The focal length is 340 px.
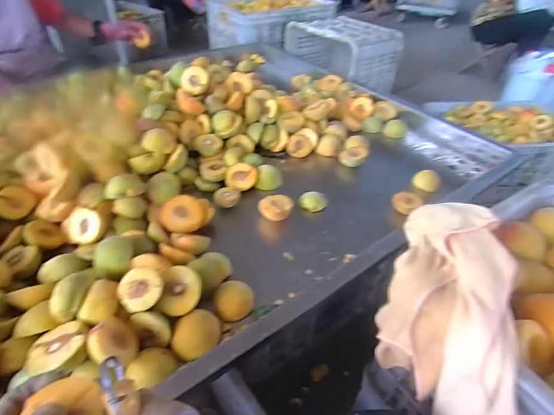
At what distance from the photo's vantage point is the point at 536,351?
0.34 meters

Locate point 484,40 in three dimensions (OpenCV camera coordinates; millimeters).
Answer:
(1341, -1084, 2183)

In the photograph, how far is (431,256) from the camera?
1.214 ft

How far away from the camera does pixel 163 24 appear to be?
2.33 m

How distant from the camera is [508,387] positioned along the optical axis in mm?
290

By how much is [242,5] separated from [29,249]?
1331 mm

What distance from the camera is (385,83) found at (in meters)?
1.33

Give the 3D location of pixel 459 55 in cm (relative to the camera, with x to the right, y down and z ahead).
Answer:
(125.3, -104.5, 232.0)

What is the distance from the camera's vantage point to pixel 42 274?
18.71 inches

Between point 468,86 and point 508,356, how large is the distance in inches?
102.25

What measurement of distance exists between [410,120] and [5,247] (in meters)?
0.94

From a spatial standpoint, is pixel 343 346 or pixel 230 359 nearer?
pixel 230 359

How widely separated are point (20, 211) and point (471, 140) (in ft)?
3.27

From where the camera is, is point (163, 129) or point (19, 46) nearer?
point (163, 129)

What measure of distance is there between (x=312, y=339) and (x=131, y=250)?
50.7cm

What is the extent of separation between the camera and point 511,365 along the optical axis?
29.1 cm

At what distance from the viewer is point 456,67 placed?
2.38m

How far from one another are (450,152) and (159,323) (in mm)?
760

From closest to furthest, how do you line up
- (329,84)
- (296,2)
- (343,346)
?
(343,346) < (329,84) < (296,2)

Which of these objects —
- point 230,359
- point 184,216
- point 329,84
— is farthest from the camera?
point 329,84

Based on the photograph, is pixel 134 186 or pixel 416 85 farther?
pixel 416 85

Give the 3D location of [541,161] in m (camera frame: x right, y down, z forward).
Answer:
(0.927, -0.161, 1.181)

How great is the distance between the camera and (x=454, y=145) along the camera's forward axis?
854 mm
